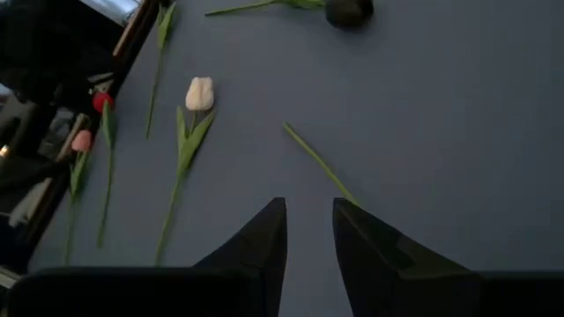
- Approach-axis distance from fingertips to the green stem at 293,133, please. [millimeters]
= 171
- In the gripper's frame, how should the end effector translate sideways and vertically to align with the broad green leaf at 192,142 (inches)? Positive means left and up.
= 4.9, -1.9
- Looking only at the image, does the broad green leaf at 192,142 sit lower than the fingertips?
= no
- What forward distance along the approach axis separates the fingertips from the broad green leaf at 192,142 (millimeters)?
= 246
